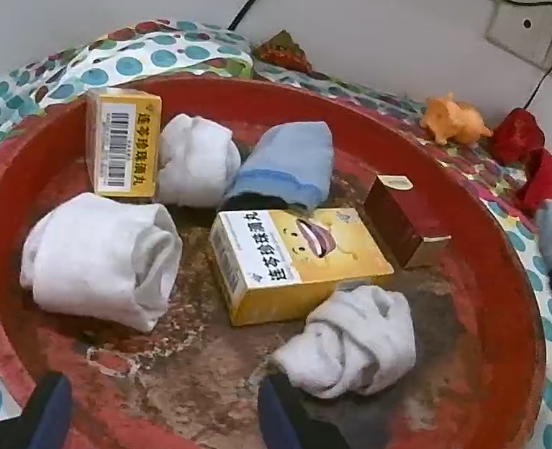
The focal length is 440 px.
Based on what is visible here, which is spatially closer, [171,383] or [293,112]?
[171,383]

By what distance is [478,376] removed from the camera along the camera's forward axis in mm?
236

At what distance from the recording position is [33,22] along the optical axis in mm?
495

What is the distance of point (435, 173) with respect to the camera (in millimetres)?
334

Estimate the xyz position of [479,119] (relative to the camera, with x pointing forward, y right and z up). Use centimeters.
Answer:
(45.2, 23.5, 11.8)

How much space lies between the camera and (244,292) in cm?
19.8

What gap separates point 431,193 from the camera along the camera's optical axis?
1.111ft

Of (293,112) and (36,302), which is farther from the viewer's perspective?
(293,112)

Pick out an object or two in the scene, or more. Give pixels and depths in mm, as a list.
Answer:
- yellow box (297,261): 216 mm
- knotted white sock (351,341): 193 mm
- rolled white sock (103,258): 161 mm

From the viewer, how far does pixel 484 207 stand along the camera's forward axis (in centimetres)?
30.5

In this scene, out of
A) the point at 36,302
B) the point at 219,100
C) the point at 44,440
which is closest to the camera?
the point at 44,440

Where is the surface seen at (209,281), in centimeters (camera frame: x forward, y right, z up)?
(23.3, -3.5, -3.0)

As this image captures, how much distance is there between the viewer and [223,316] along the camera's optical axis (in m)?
0.22

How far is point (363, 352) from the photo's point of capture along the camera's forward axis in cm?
19.0

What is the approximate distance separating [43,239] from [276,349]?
12.2cm

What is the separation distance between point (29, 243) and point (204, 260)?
0.10 meters

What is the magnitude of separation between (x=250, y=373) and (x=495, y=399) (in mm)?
145

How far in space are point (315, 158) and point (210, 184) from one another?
2.86 inches
